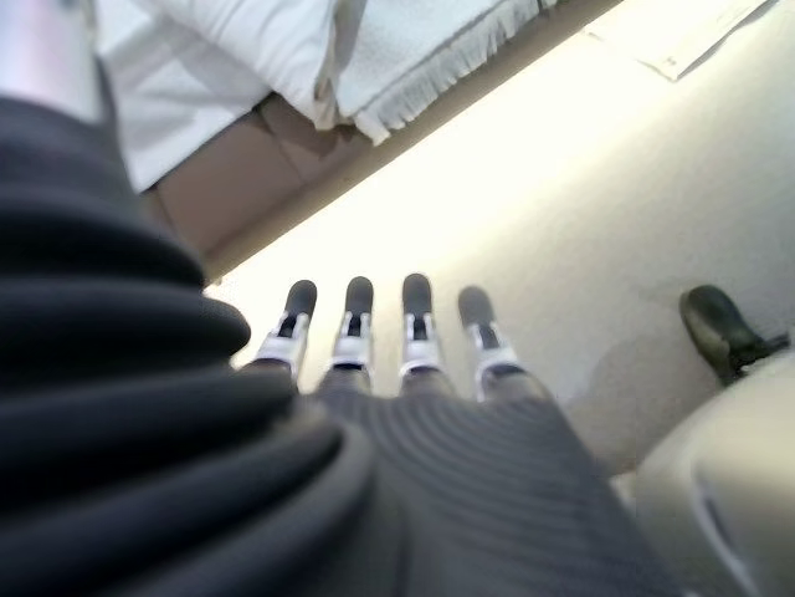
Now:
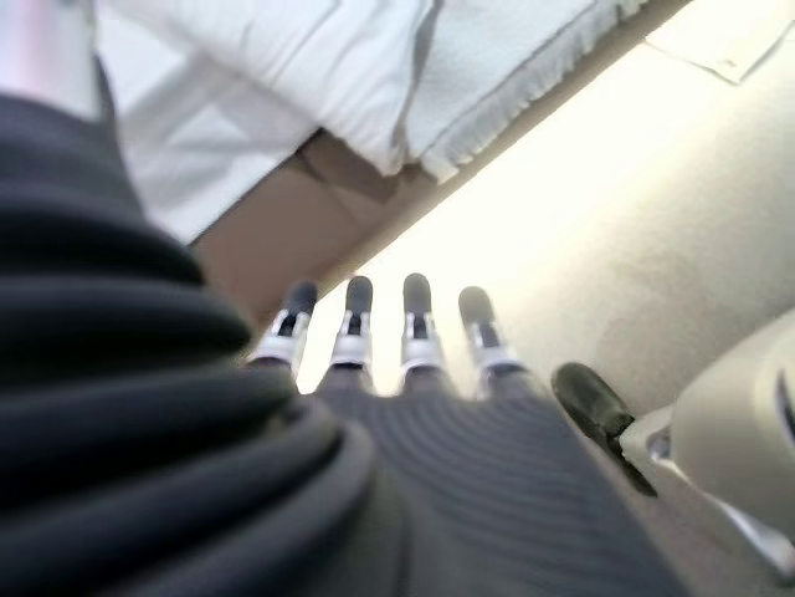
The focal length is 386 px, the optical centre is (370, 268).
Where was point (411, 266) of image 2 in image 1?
[358, 225]
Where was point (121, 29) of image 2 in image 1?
out of view
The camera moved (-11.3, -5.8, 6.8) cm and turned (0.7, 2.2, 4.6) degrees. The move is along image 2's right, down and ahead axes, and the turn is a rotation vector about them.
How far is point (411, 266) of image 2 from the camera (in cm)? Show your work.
In image 1: (358, 225)
Lens distortion: small
Without the rotation = (358, 225) rotated by (-0.7, -2.2, -4.6) degrees = (340, 231)
Disparity in x = 340 - 411 = -71 px
Pixels from centre = 340 - 370 = -30 px
Depth = (focal length × move right - pixels from centre × move ahead) / disparity = (386 × (-11.3) - (-30) × 6.8) / (-71) = (-4361.8 - (-204)) / (-71) = -4157.8 / (-71) = 58.6 cm
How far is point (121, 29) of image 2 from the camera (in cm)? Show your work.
In image 1: out of view, so can't triangulate
Depth ≈ 37.0 cm
